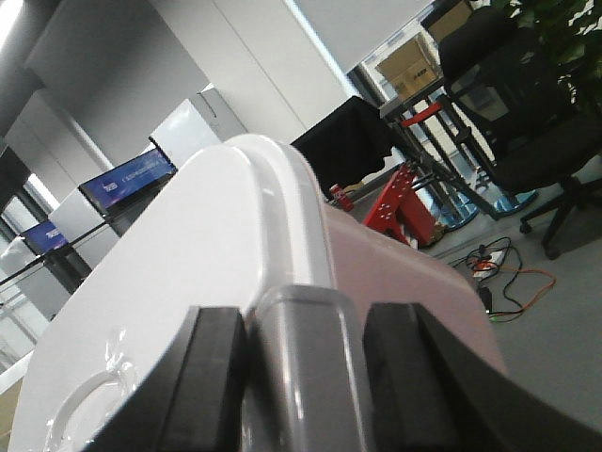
- depth at the point at <301, 181> (cm): 15.6
- camera-to-point at <569, 249> distance (cm): 199.6
- the point at <528, 299> camera distance (cm): 188.8
- the point at <281, 330> distance from lens (cm): 9.9
- the point at <133, 402> depth estimate (cm): 7.7
- nearest pick (the point at <518, 434>, the point at <447, 330>): point at <518, 434>
- straight-line distance the point at <133, 402> to the point at <528, 299> (cm): 206.6
